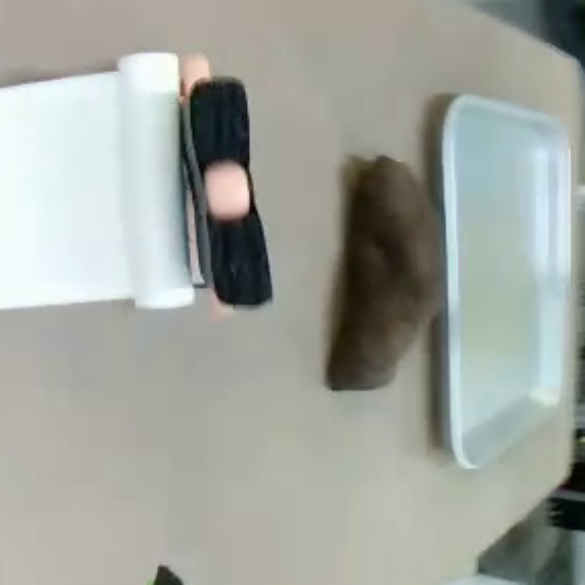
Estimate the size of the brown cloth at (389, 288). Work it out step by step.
Real span: about 17.4 cm
Edges: (376, 387), (406, 166)
Span in pixels = sqrt((406 - 376)^2 + (387 - 166)^2) = 223 px
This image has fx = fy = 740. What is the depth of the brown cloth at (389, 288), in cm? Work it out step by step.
Depth = focal length * real span / span in pixels = 740 * 17.4 / 223 = 57.7 cm
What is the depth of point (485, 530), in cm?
83.9
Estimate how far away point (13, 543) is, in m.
0.34
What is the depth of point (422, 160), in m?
0.63
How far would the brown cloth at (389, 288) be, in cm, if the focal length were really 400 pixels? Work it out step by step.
Depth = focal length * real span / span in pixels = 400 * 17.4 / 223 = 31.2 cm
